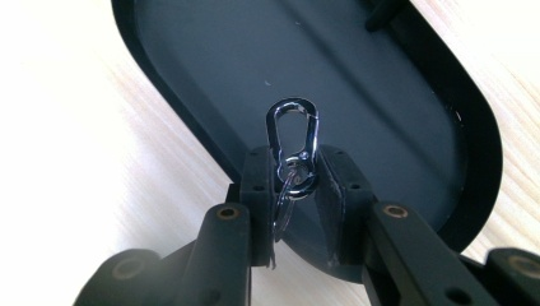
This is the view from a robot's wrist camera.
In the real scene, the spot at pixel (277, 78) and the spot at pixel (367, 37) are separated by 70 mm, point to point.
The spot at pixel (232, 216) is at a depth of 70 mm.
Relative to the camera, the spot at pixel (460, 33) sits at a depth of 196 mm.
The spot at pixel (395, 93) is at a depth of 196 mm.
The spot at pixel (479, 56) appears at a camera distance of 195 mm.
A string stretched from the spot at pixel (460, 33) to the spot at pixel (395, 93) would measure 63 mm.
